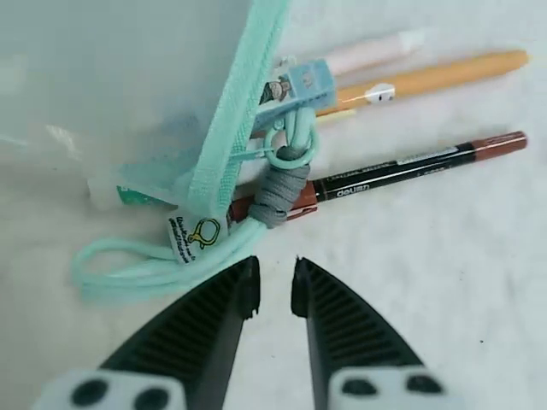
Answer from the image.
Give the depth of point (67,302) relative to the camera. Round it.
0.18 m

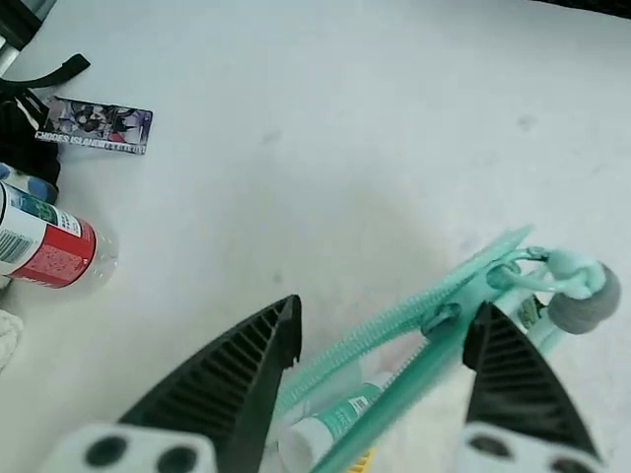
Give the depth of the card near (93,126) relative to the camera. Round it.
0.41 m

